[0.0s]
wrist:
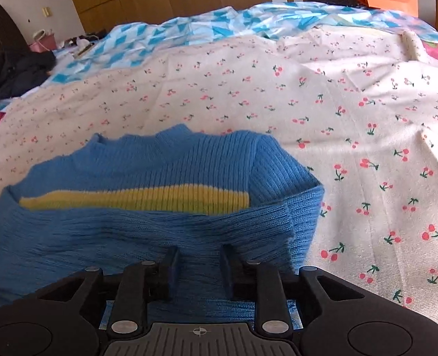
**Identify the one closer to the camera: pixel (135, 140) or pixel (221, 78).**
Pixel (135, 140)

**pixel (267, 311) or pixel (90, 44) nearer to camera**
Pixel (267, 311)

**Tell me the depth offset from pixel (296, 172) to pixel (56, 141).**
155 mm

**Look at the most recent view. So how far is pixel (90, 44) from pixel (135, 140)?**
1110 mm

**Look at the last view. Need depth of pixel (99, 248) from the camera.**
148 mm

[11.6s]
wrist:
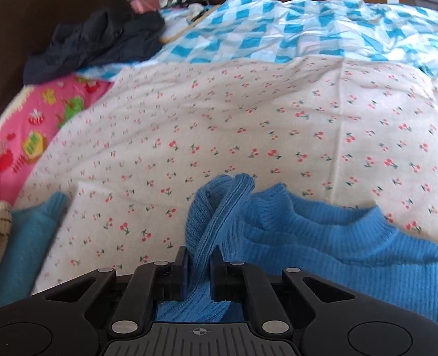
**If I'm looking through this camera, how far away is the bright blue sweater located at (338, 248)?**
222 mm

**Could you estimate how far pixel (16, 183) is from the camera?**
452 mm

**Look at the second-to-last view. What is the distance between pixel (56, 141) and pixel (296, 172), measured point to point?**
361 mm

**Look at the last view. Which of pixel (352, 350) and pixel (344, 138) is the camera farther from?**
Pixel (344, 138)

